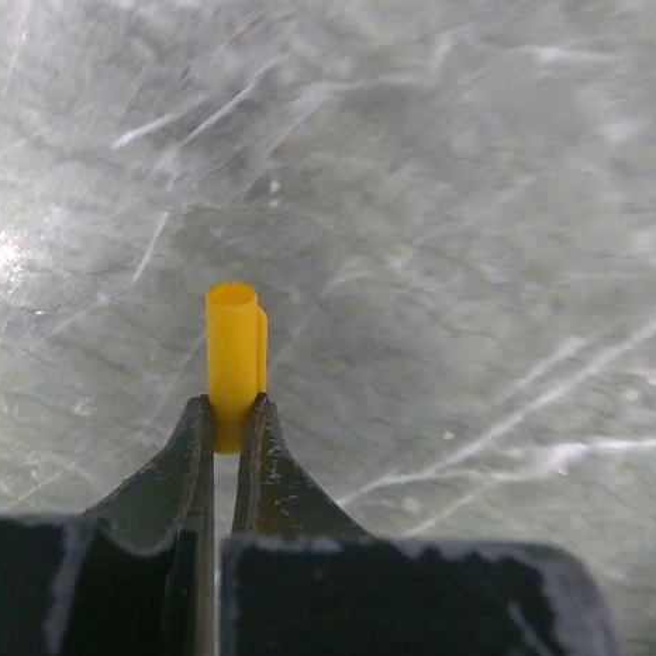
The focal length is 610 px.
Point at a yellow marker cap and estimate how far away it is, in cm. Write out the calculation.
Location: (234, 313)
Endpoints: (207, 368), (266, 368)
Size in pixels = 266 - 207 = 59 px
True size ≈ 1.3 cm
Distance from the camera = focal length * true size / size in pixels = 610 * 1.3 / 59 = 13.4 cm
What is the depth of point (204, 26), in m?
0.13
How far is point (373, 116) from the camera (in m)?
0.15
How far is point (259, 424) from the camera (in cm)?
12.2
